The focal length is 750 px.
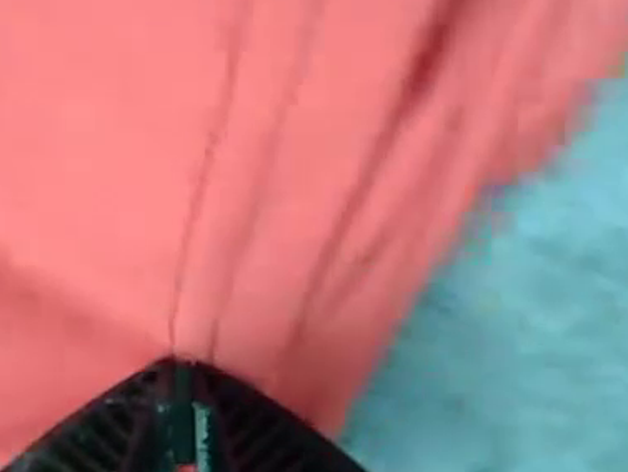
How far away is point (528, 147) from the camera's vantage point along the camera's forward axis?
12.1 cm

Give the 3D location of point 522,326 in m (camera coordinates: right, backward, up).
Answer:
(0.035, -0.133, -0.016)

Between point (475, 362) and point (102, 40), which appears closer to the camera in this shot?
point (102, 40)

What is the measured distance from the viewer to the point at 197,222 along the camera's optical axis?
12.0cm

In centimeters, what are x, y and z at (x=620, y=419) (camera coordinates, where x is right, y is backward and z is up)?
(5.5, -14.2, -3.3)

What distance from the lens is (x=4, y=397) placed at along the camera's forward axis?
126 mm

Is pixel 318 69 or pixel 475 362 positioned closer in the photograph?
pixel 318 69

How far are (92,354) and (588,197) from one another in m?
0.09

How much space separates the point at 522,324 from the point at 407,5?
5.7 centimetres

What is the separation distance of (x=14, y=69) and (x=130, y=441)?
0.189 ft

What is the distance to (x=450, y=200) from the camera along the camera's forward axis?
12.0 cm

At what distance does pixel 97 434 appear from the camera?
10.6cm

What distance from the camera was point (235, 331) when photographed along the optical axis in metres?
0.13

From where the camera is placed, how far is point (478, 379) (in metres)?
0.14

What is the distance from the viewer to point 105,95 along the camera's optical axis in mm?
113

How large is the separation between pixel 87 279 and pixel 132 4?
0.143 feet

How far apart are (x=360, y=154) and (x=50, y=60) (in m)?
0.05

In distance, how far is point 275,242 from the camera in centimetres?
12.2

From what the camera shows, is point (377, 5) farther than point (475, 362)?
No

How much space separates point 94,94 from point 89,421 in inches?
1.93

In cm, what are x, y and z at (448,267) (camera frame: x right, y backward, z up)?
(2.2, -12.8, -0.5)
